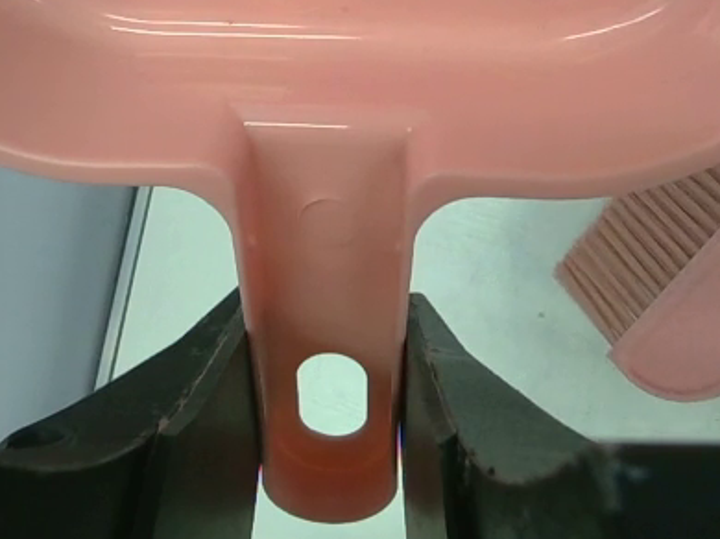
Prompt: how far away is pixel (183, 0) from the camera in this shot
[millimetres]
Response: The camera is 109 mm from pixel (183, 0).

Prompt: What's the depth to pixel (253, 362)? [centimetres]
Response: Roughly 11.7 cm from the viewpoint.

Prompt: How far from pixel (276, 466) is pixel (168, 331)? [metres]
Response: ~0.426 m

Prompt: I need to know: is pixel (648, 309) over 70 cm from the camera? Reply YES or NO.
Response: NO.

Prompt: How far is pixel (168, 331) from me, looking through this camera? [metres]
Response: It's roughly 0.538 m from the lens.

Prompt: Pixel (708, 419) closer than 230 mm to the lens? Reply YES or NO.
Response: NO.

